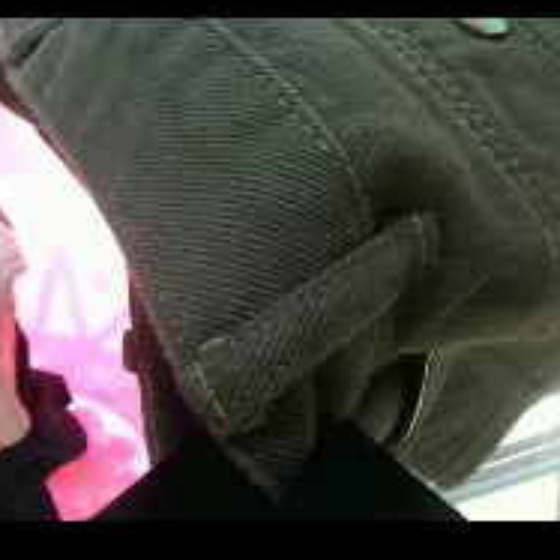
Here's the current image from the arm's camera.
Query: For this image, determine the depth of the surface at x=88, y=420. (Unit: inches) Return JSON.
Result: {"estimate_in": 18.5}
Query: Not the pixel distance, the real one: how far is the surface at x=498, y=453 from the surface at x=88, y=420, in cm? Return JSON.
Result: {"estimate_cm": 26.5}
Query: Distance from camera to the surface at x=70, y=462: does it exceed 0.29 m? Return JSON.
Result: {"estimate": true}
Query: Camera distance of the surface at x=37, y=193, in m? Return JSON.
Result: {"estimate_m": 0.401}
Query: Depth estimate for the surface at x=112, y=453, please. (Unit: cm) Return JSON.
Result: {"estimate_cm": 48.8}
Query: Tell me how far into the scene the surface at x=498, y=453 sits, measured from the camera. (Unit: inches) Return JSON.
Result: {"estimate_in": 18.1}
